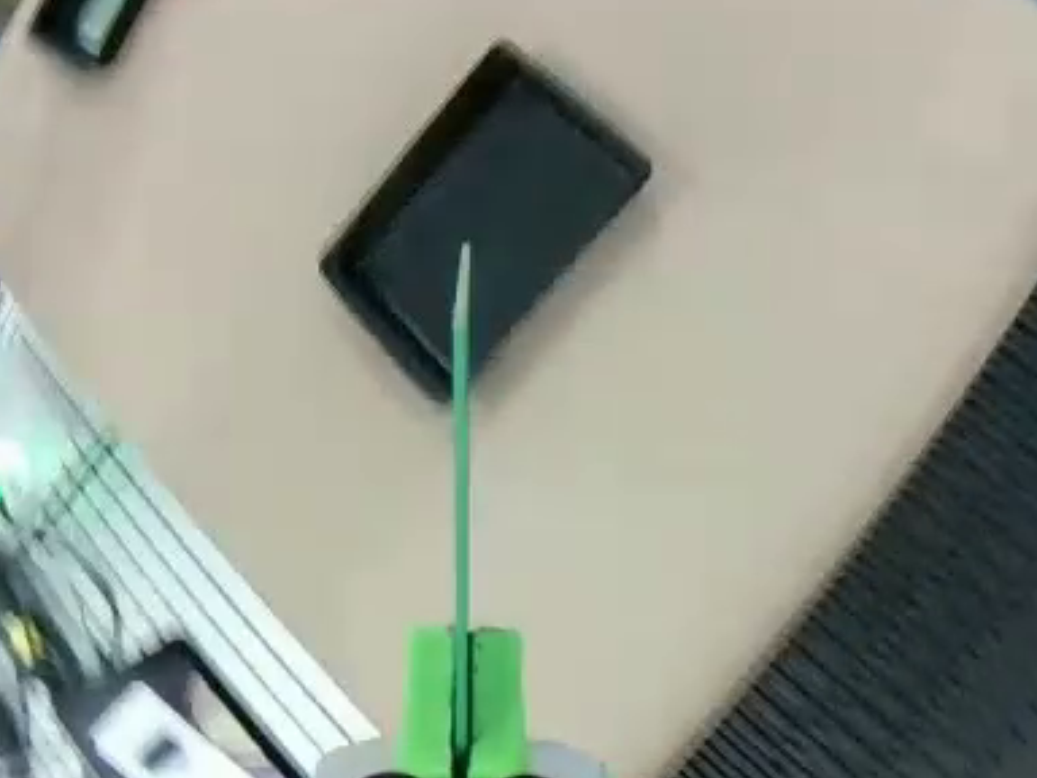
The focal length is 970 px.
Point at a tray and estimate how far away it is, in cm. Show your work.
Location: (514, 171)
Edge pixels: (377, 334), (579, 102)
Span in pixels = √((579 - 377)² + (334 - 102)²) = 308 px
Physical span ≈ 19.0 cm
Distance from the camera = focal length × physical span / span in pixels = 970 × 19.0 / 308 = 59.8 cm
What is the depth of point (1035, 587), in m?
0.406
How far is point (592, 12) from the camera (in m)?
0.571
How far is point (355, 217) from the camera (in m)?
0.611
